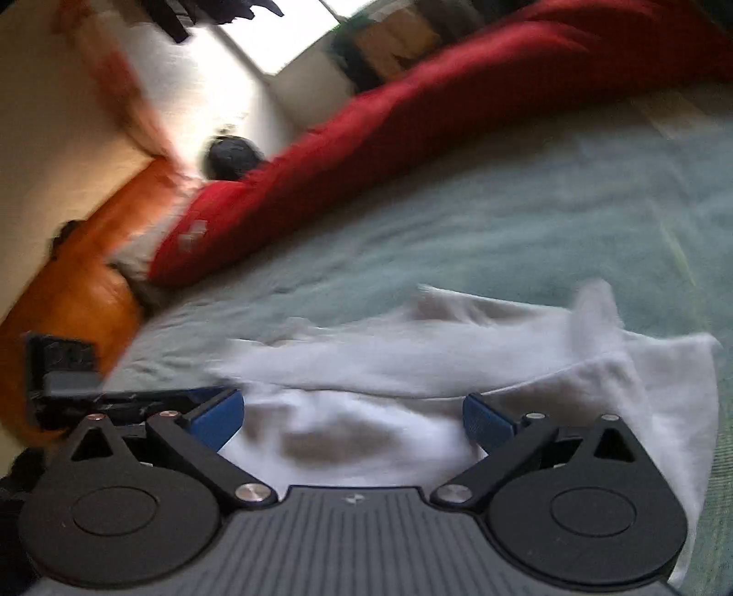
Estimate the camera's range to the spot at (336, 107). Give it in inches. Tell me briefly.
Depth: 79.5 inches.
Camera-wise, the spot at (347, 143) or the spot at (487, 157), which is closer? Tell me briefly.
It looks like the spot at (487, 157) is nearer.
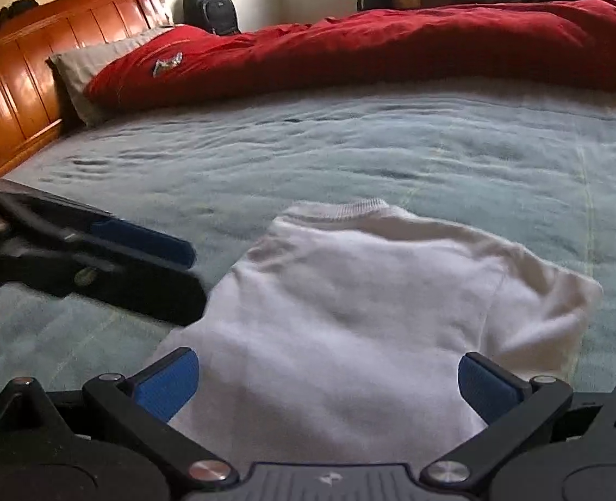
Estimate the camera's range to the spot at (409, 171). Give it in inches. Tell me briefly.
Depth: 15.4 inches.
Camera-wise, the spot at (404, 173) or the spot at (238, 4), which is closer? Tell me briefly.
It looks like the spot at (404, 173) is nearer.
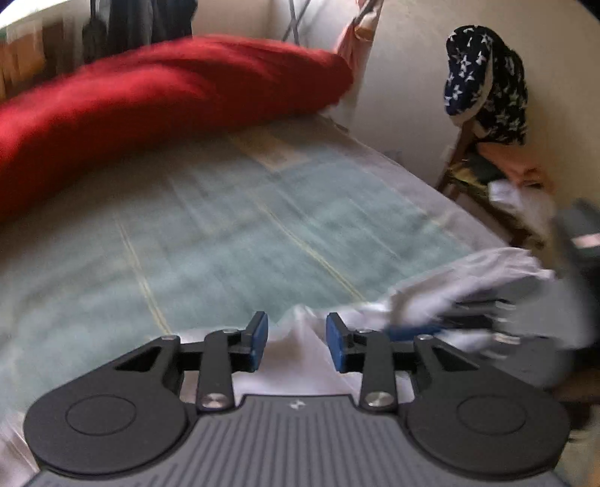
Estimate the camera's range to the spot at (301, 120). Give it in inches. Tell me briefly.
Depth: 20.7 inches.
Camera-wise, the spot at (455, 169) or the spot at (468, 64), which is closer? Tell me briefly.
It looks like the spot at (468, 64) is nearer.
